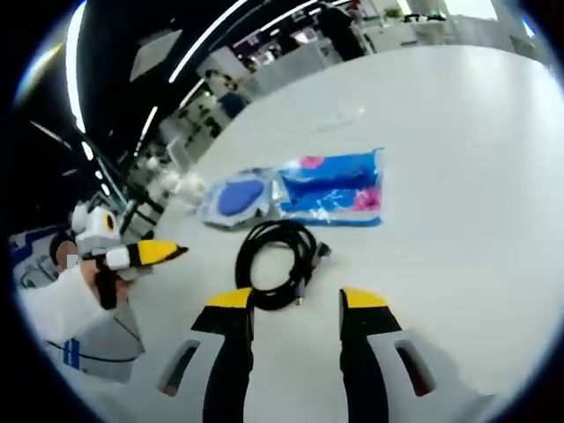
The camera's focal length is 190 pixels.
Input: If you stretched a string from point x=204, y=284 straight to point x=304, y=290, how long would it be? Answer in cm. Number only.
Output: 17.6
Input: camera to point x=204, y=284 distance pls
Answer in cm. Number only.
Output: 24.9
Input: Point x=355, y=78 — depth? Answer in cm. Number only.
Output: 43.0
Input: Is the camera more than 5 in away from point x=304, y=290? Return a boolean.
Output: true
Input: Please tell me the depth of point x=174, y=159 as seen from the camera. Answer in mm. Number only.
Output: 1212
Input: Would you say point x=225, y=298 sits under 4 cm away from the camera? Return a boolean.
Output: false
